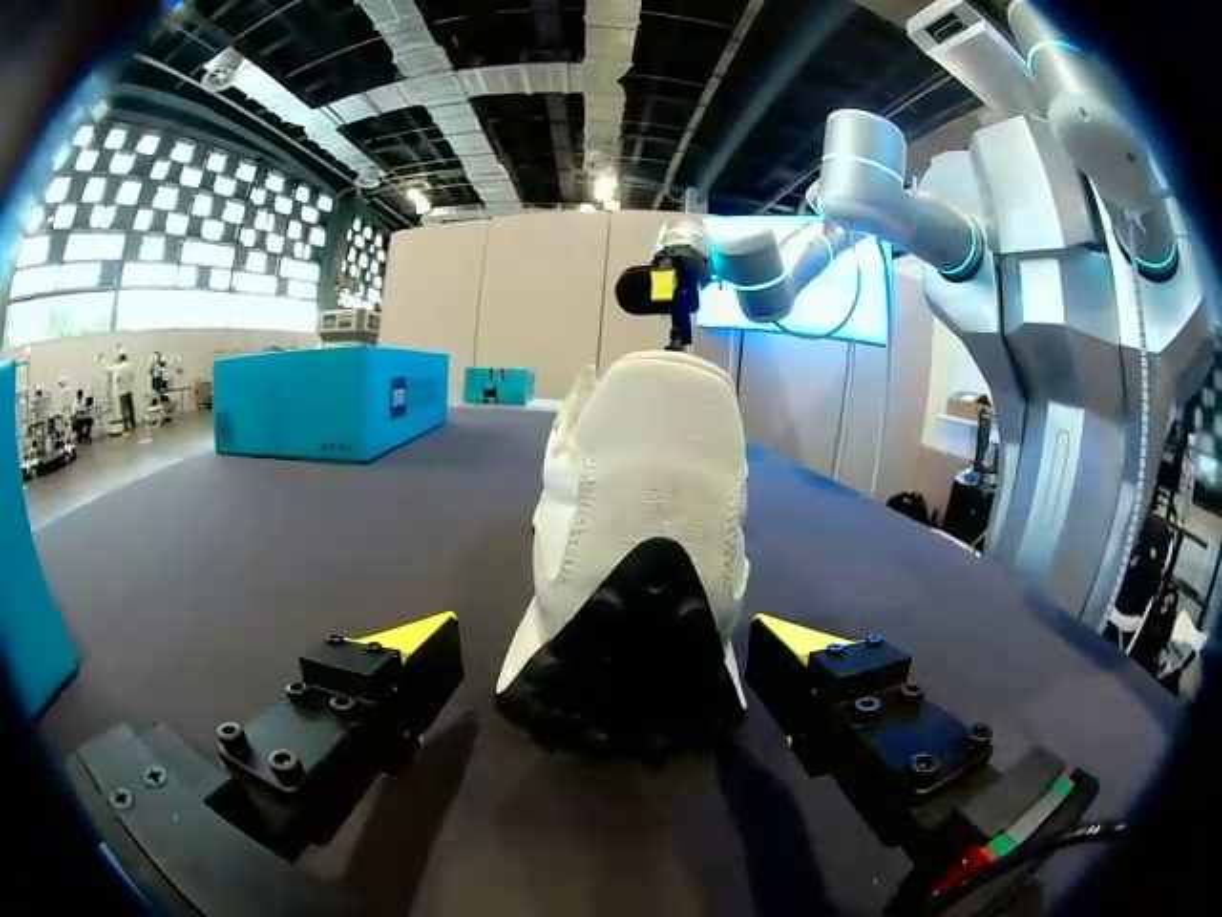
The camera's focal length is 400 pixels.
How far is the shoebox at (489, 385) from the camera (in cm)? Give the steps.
Physical span ≈ 31.2 cm
Opposite edges: (464, 385), (533, 385)
Apparent span = 533 - 464 = 69 px
Distance from the camera = focal length × physical span / apparent span = 400 × 31.2 / 69 = 180.9 cm
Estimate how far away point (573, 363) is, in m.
2.330
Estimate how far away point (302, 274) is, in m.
4.266
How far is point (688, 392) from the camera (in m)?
0.101
